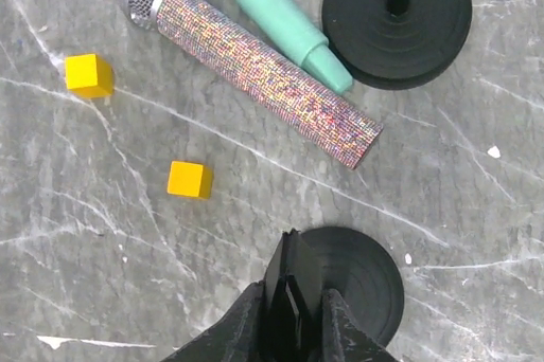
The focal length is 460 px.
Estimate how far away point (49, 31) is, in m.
0.380
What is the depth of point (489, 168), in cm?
35.4
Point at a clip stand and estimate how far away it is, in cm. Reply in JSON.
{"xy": [398, 29], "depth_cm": 34.4}
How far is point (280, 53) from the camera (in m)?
0.362
